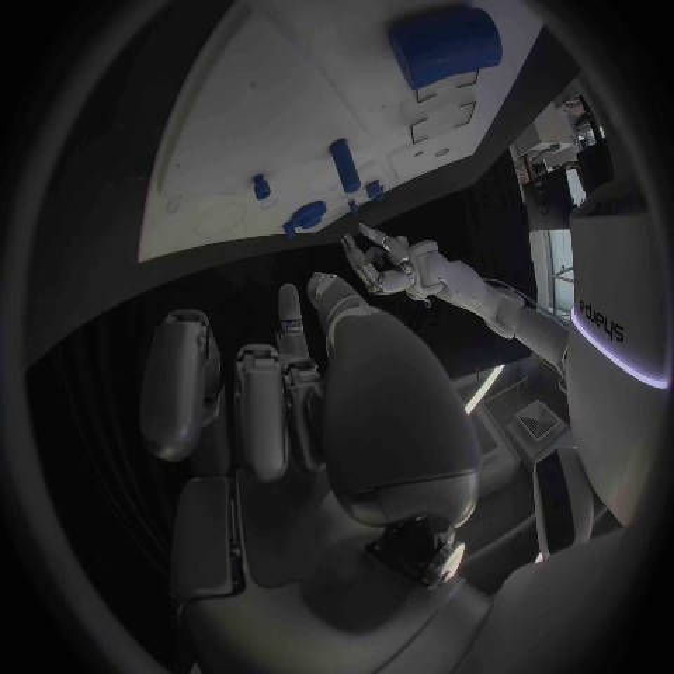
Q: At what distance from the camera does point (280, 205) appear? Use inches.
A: Somewhere near 8.6 inches.
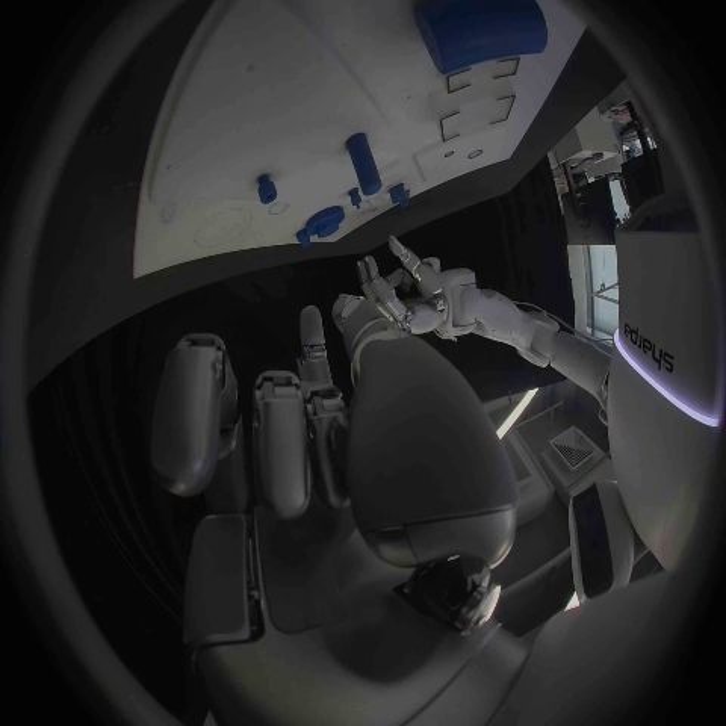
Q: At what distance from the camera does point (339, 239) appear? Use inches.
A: Somewhere near 17.3 inches.
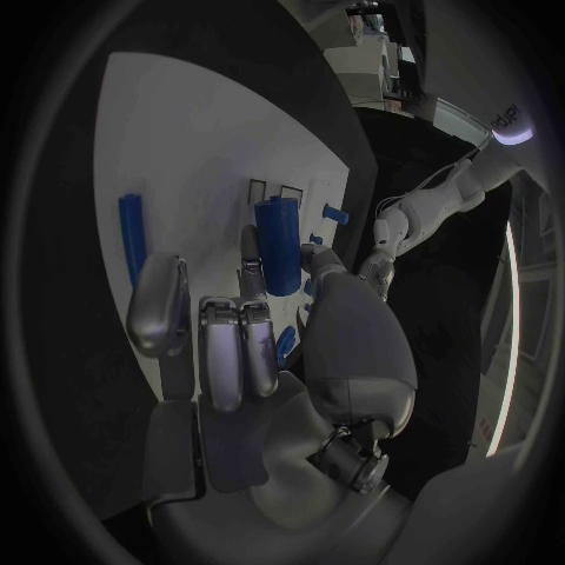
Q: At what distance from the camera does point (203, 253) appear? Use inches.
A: Somewhere near 5.0 inches.
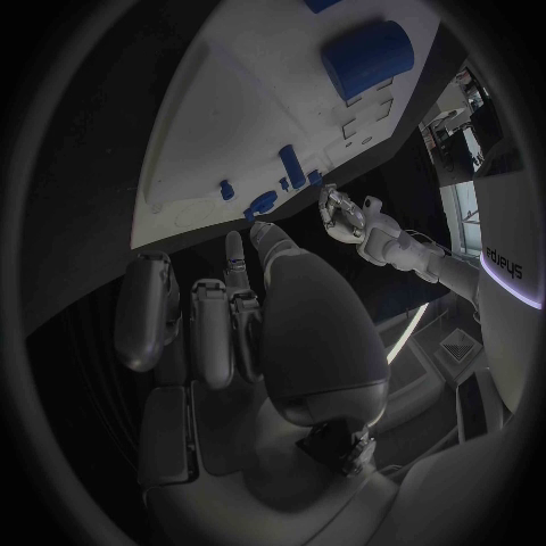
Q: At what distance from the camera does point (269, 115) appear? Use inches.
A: Somewhere near 3.5 inches.
